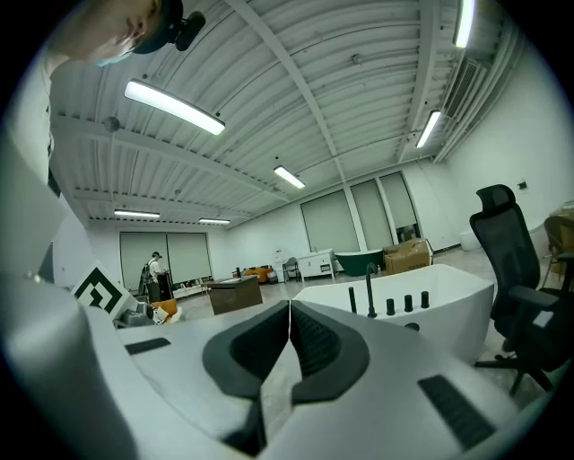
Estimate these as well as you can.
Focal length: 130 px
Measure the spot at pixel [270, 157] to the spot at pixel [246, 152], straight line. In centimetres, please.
52.1 cm
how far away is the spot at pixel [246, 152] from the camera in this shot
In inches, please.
85.7 in
